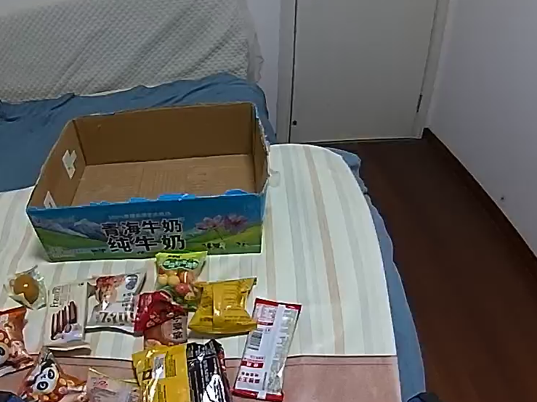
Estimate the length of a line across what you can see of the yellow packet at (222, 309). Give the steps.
True size ≈ 6.9 cm
Edge pixels: (222, 281), (222, 335)
Size in pixels = 335 − 281 = 54 px
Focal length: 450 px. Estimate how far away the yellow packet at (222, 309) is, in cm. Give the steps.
Depth = focal length × true size ÷ size in pixels = 450 × 6.9 ÷ 54 = 57.5 cm
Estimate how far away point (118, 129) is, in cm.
79.5
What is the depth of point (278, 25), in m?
1.858
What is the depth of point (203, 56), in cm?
186.2
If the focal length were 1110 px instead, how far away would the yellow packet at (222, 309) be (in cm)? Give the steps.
Depth = focal length × true size ÷ size in pixels = 1110 × 6.9 ÷ 54 = 141.8 cm
